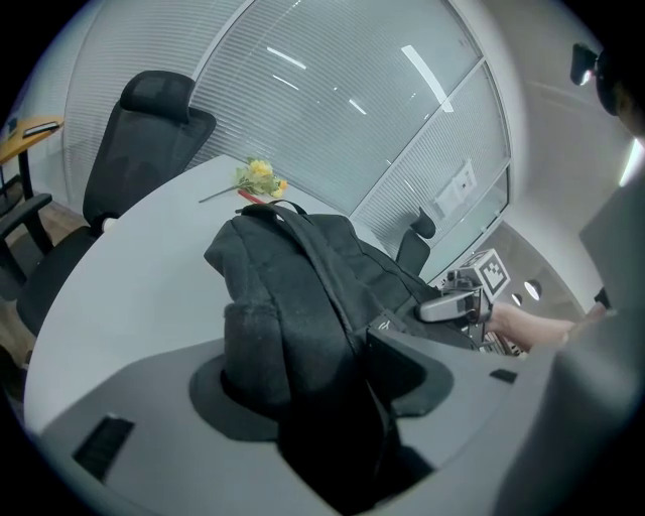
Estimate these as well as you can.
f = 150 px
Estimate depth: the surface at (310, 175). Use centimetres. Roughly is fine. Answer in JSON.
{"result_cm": 75}
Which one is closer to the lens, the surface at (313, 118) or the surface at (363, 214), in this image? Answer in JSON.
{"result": "surface at (313, 118)"}
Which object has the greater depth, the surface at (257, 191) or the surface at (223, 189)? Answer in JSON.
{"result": "surface at (257, 191)"}
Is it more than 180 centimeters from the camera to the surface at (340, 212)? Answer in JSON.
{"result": false}
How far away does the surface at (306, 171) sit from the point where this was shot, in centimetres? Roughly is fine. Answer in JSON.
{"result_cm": 73}
